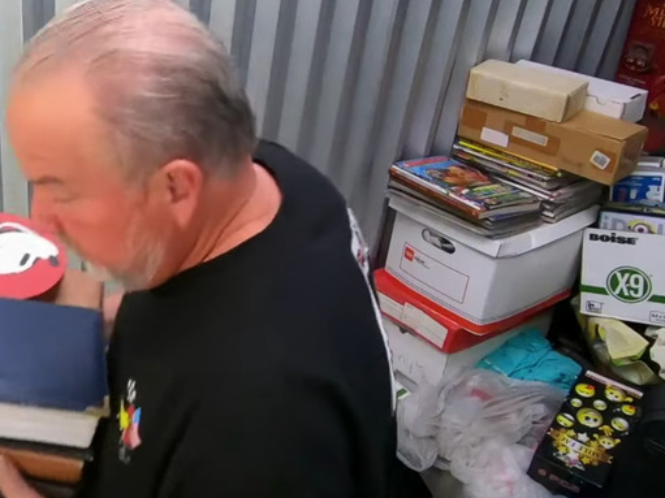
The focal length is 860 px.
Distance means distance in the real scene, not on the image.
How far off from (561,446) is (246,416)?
0.99 m

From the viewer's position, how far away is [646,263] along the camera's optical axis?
1.68 meters

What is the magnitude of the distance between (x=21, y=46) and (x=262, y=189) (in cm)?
55

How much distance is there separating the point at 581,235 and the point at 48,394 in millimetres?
1219

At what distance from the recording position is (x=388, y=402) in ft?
2.59

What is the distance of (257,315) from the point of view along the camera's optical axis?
684 millimetres

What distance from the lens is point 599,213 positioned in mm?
1753

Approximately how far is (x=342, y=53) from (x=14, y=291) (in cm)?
78

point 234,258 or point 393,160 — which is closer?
point 234,258

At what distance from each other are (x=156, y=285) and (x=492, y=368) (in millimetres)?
1103

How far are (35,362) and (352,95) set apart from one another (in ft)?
2.98

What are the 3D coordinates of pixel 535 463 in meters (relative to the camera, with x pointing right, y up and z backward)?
(0.36, -0.38, -1.50)

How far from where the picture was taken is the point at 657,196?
5.74ft

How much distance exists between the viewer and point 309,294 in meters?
0.71

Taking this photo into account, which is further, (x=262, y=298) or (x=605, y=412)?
(x=605, y=412)

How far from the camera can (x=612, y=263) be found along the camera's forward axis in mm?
1709

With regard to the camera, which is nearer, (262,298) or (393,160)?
(262,298)

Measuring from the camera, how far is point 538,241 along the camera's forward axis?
1615 mm

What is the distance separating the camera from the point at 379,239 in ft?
5.90

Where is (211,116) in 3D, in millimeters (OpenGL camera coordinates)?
(-95, 104, -680)

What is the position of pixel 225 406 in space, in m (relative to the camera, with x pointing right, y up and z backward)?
(-0.08, -0.12, -0.66)
